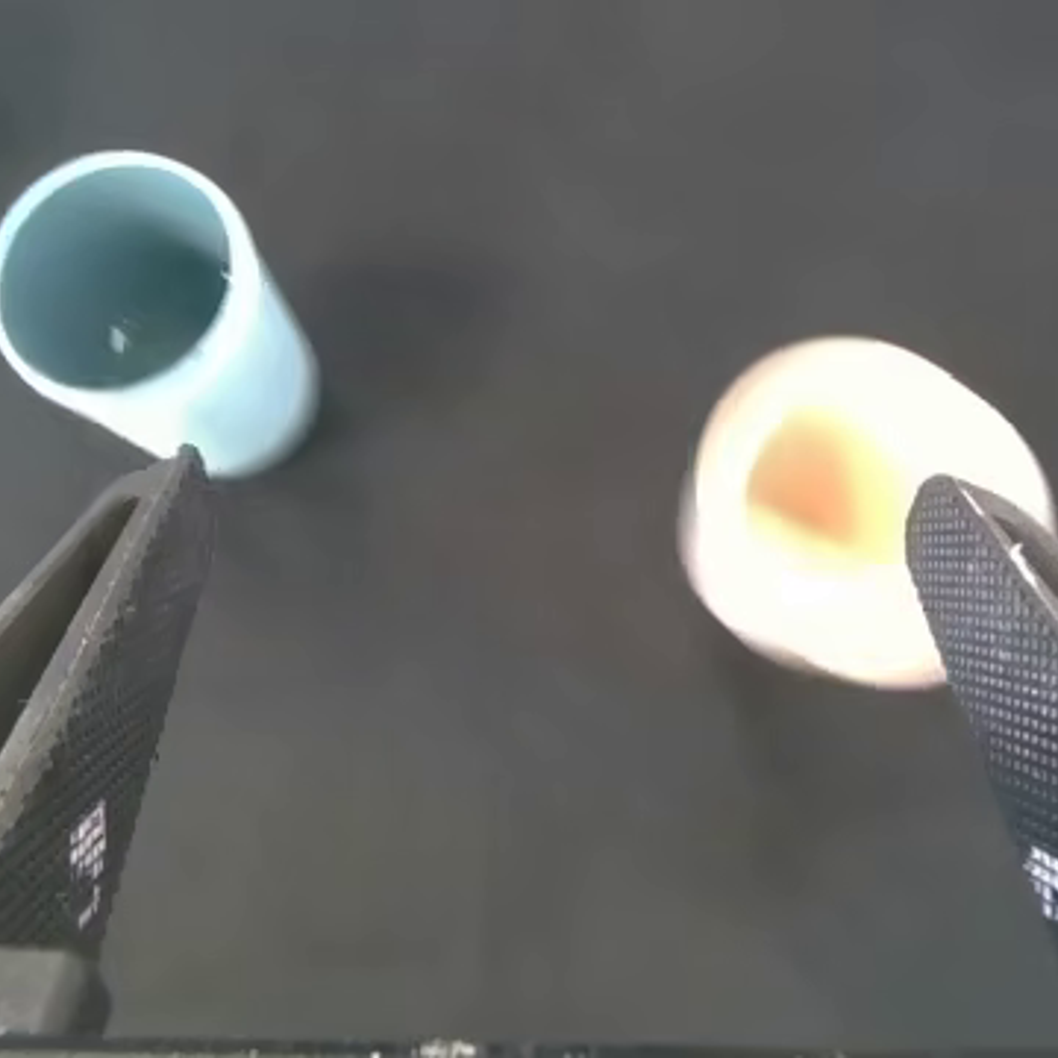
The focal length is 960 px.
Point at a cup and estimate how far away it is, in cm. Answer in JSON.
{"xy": [142, 324], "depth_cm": 32.8}
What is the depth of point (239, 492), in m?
0.35
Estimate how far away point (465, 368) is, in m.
0.35
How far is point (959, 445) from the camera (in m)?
0.24
